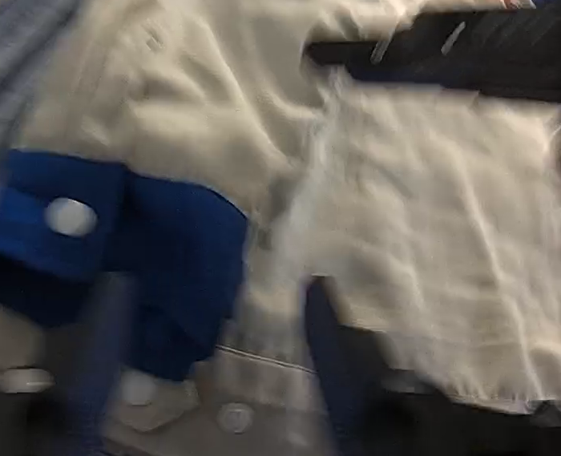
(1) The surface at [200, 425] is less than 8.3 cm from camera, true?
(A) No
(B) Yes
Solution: A
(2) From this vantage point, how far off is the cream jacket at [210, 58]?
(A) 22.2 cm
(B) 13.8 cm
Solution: A
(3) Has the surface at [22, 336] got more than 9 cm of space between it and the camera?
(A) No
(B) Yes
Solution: B
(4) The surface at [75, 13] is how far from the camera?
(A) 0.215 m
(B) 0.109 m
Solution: A
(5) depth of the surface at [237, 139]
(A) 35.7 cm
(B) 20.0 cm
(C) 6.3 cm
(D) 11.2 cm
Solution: B
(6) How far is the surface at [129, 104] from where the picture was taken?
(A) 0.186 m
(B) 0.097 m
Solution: A
